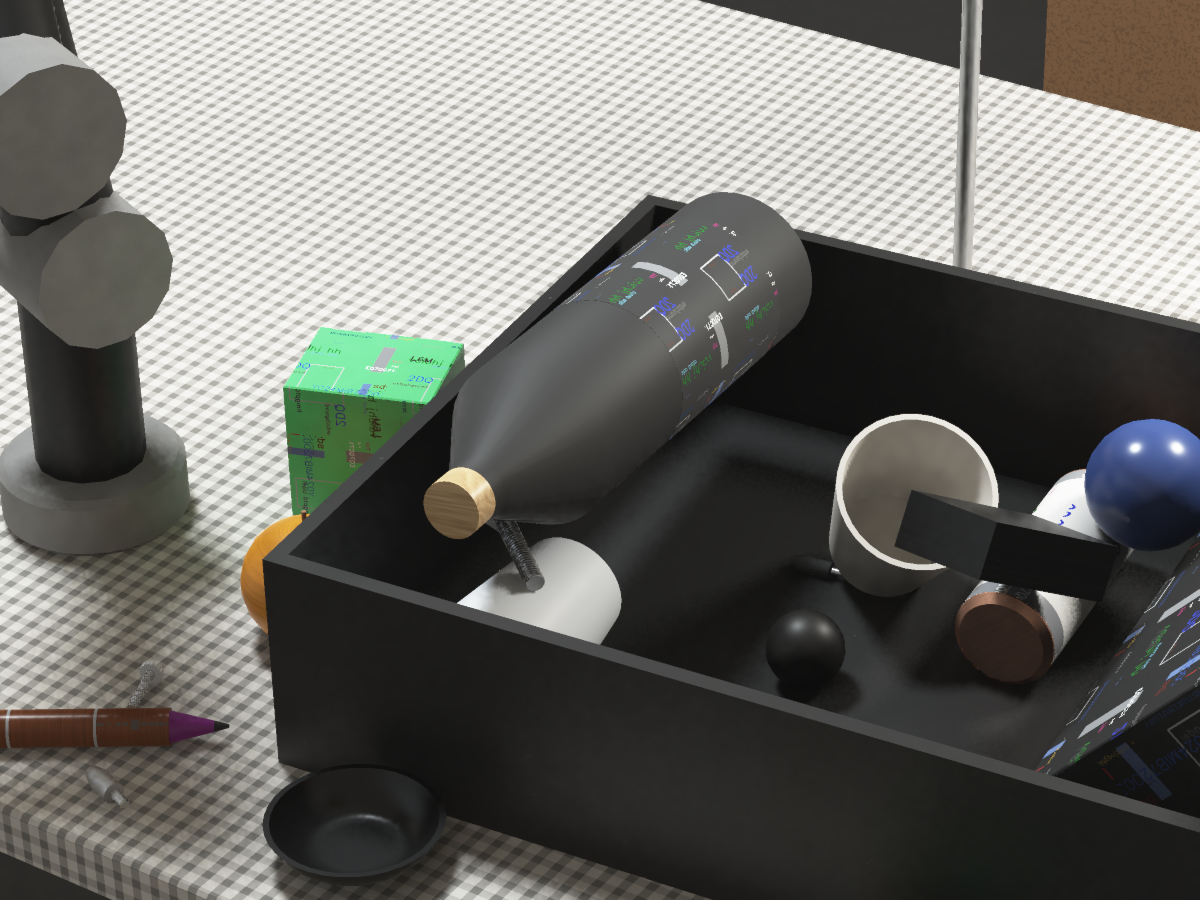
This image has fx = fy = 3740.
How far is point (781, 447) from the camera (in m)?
2.06
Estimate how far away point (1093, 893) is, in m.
1.62
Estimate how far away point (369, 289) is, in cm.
222.3
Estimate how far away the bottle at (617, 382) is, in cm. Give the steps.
Physical span ≈ 8.6 cm
Edges: (553, 310), (668, 439)
Apparent span = √((668 − 553)² + (439 − 310)²) = 173 px
Depth = focal length × physical span ÷ apparent span = 3740 × 8.6 ÷ 173 = 185.9 cm
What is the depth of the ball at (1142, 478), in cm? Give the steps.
Physical span ≈ 6.5 cm
Edges: (1142, 420), (1142, 550)
Apparent span = 550 − 420 = 130 px
Depth = focal length × physical span ÷ apparent span = 3740 × 6.5 ÷ 130 = 187.0 cm
